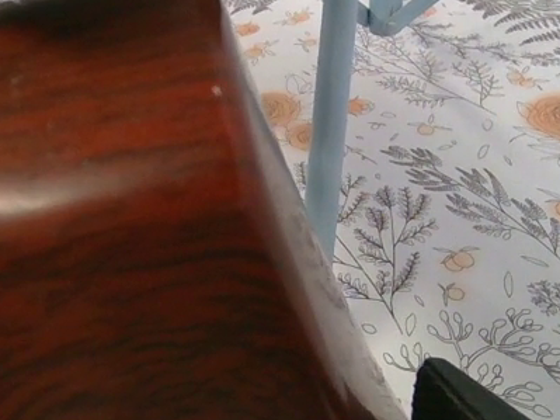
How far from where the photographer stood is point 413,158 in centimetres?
34.1

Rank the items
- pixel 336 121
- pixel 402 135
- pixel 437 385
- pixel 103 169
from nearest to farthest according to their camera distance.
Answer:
1. pixel 103 169
2. pixel 437 385
3. pixel 336 121
4. pixel 402 135

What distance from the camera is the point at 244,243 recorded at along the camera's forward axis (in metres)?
0.055

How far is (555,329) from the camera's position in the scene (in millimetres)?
257

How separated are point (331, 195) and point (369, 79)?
0.194 meters

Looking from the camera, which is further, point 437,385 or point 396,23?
point 396,23

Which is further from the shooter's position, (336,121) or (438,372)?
(336,121)

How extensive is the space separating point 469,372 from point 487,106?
0.596ft

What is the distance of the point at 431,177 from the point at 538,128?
0.072 meters

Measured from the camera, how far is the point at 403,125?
0.363m

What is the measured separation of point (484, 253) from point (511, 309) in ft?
0.106

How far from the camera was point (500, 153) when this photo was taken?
0.337m

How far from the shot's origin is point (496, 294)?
0.272 m

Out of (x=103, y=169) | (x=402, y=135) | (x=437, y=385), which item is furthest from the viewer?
(x=402, y=135)

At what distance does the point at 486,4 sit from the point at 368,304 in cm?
29.4

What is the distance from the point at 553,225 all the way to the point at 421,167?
7.0 centimetres

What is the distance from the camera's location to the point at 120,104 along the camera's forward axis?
5.5 cm

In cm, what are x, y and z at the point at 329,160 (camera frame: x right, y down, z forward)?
(1.7, -1.9, 22.9)

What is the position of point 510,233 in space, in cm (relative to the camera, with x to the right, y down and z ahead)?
(10.6, 1.1, 29.6)

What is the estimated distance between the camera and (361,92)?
393 mm

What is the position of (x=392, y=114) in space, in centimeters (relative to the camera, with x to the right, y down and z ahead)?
(6.6, -5.8, 37.2)

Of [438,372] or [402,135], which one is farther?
[402,135]

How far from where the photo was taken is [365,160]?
0.343 meters
